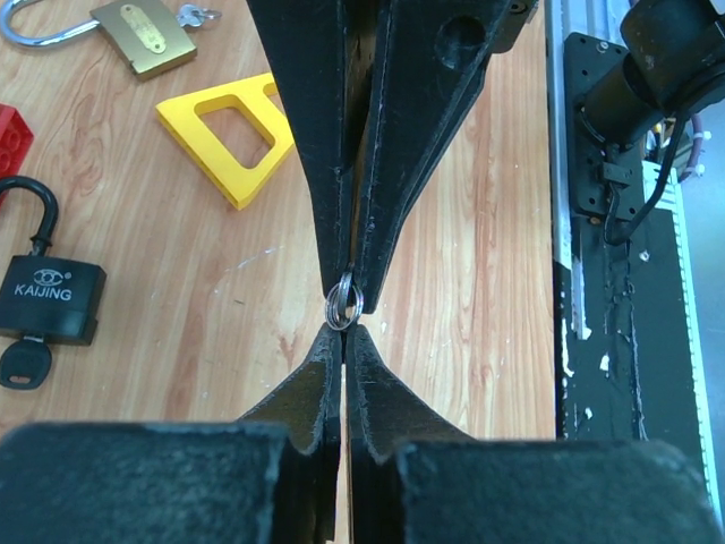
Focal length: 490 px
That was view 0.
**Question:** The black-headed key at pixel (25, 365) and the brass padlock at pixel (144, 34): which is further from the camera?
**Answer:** the brass padlock

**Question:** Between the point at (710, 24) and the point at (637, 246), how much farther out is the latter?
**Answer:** 10.6 cm

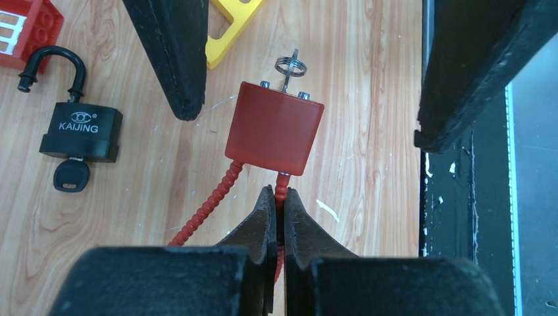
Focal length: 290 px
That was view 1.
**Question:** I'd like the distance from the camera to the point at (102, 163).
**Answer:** 26.8 cm

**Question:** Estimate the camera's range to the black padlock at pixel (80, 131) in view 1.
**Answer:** 24.3 cm

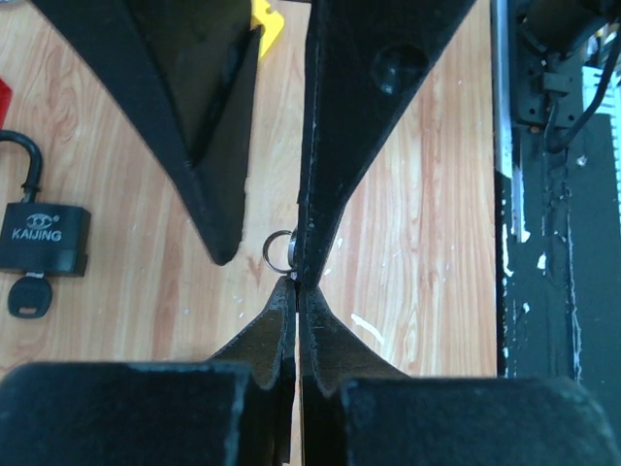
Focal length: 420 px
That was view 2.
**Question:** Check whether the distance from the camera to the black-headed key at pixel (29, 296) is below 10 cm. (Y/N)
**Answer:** N

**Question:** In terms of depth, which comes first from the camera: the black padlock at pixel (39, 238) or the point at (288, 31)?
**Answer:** the black padlock at pixel (39, 238)

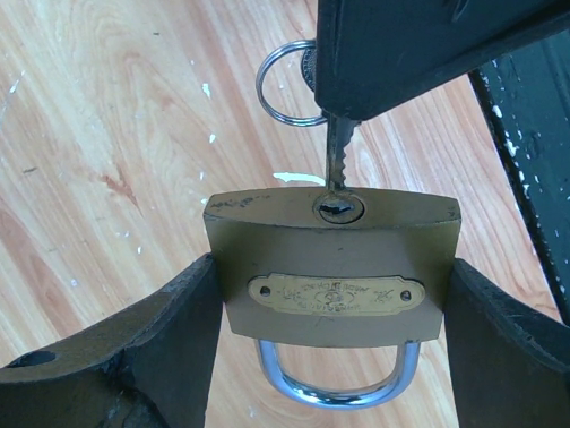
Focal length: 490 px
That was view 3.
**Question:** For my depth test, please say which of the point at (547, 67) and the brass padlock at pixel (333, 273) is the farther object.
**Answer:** the point at (547, 67)

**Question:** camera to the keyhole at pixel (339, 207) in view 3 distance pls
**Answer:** 12.7 cm

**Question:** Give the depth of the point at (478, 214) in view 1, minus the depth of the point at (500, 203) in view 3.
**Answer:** 5.8 cm

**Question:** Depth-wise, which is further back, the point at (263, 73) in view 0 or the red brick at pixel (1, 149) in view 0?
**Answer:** the point at (263, 73) in view 0

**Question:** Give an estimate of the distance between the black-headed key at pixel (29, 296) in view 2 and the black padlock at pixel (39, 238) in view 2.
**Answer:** 4.0 cm

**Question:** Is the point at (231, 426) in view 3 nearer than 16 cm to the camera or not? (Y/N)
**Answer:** N

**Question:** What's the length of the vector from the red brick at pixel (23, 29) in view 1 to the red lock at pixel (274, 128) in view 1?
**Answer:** 27.7 cm

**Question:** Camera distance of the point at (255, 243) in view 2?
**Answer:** 32.9 cm

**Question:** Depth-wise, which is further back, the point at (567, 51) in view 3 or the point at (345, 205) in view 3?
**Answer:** the point at (567, 51) in view 3

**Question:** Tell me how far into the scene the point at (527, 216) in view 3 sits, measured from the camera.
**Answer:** 28.4 cm

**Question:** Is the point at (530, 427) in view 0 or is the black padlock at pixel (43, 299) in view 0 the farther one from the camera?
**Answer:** the point at (530, 427) in view 0

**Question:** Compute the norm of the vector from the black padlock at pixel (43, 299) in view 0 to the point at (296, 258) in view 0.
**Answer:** 16.0 cm

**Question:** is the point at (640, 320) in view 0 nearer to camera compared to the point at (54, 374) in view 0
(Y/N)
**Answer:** N

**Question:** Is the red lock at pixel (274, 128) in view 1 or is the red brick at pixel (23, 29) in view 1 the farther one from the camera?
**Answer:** the red brick

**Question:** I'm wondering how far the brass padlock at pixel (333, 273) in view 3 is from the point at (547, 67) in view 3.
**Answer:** 22.0 cm

